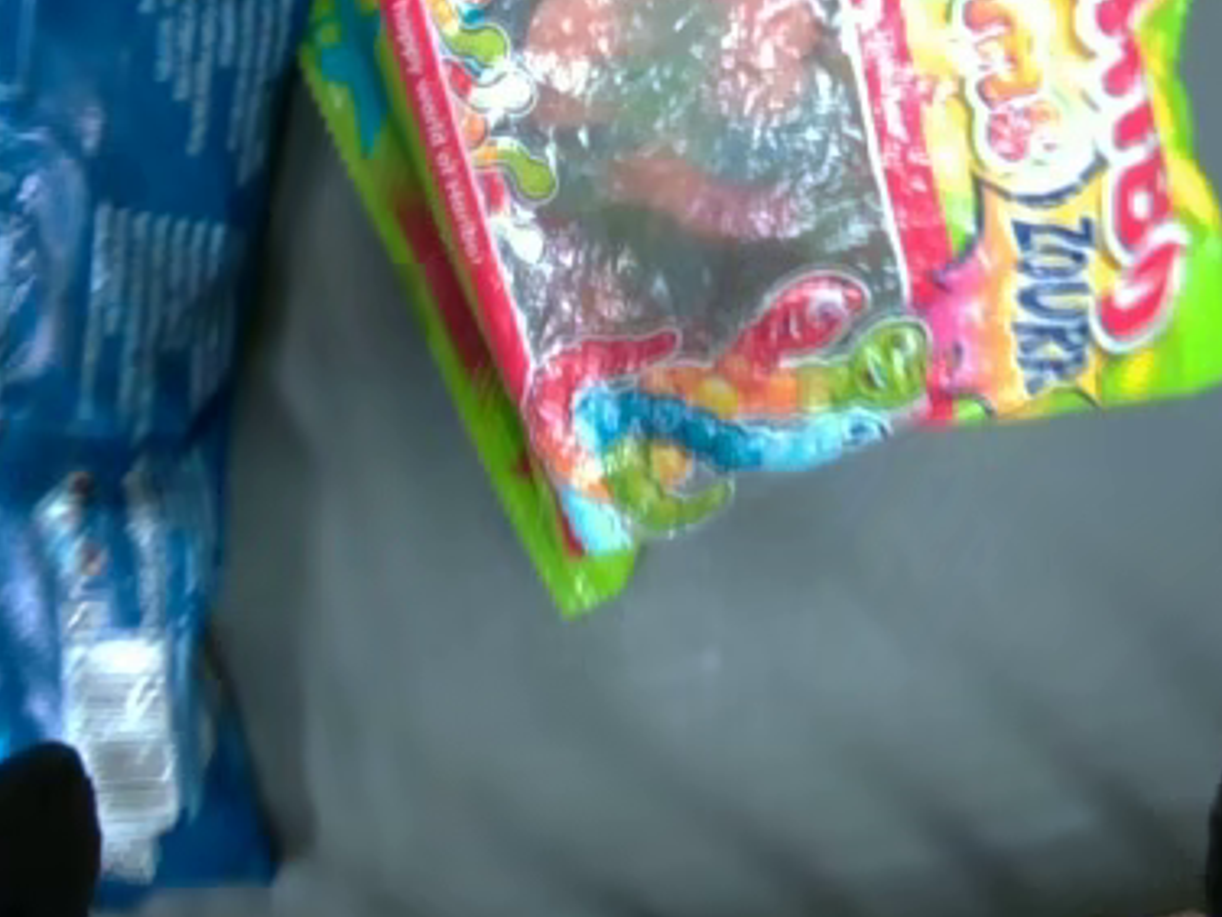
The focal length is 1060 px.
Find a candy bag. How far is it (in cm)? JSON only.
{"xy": [781, 69], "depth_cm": 17.5}
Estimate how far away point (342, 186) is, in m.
0.21
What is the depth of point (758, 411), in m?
0.19
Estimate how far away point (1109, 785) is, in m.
0.23
